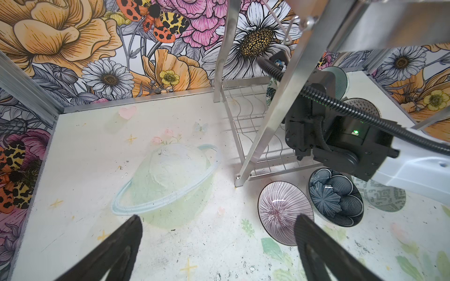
L/R offset from the gripper to the striped bowl @ column 283, row 210: 150 millimetres to the right.
the dark blue petal bowl @ column 334, row 197 offset left or right of the fingertips: 278 millimetres to the right.
the striped bowl @ column 283, row 210 forward distance from tips along the gripper's axis: 185 millimetres.
the dark blue petal bowl @ column 334, row 197 depth from viewpoint: 374 millimetres.
